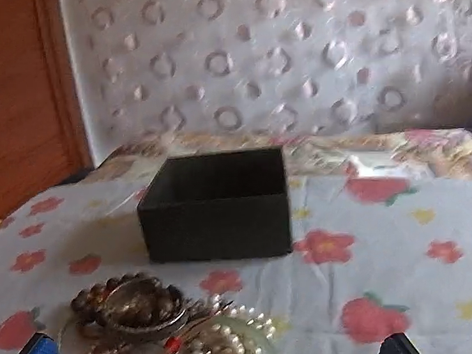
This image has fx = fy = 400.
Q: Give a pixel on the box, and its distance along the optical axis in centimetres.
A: column 218, row 204, 31.3cm
